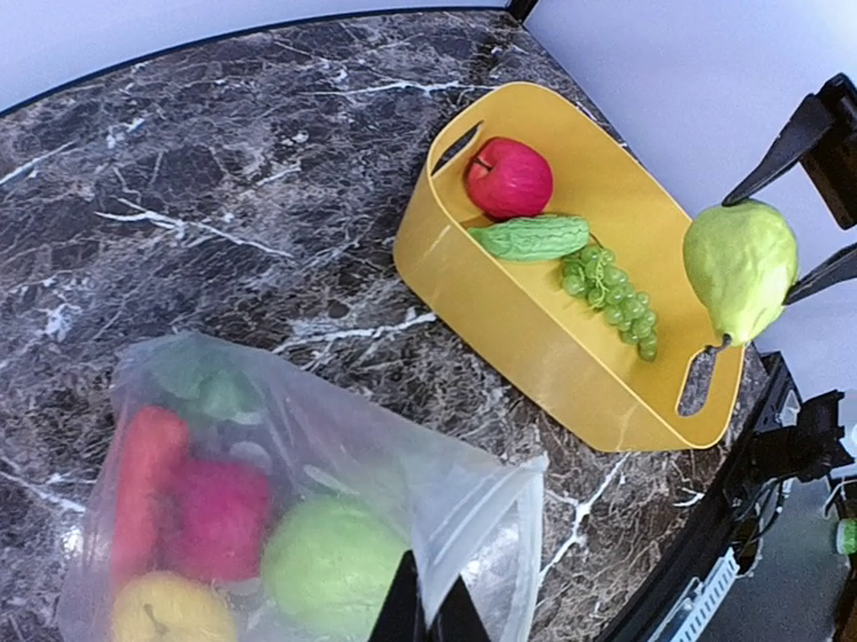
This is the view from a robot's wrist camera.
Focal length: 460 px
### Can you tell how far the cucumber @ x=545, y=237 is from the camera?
0.395 m.

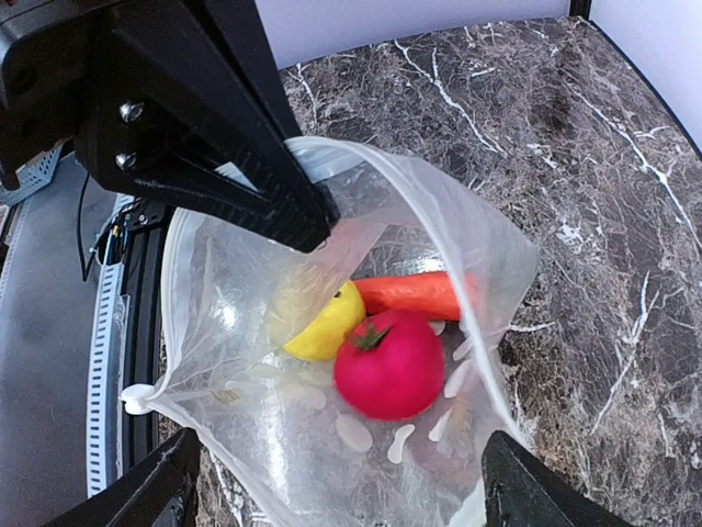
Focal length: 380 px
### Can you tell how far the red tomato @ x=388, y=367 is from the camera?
0.241 m.

